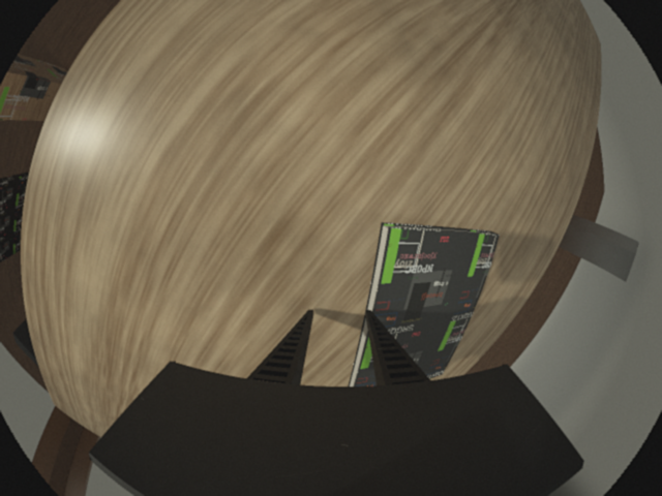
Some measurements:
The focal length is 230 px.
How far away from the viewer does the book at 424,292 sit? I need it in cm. 16.9 cm, roughly.
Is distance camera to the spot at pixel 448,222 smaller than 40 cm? Yes
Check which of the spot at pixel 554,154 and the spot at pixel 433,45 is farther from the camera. The spot at pixel 554,154, by depth.
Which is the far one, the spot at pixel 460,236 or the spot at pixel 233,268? The spot at pixel 460,236 is deeper.
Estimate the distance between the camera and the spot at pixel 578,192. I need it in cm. 22.5 cm, roughly.
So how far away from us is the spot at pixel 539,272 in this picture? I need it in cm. It's about 24.5 cm away.
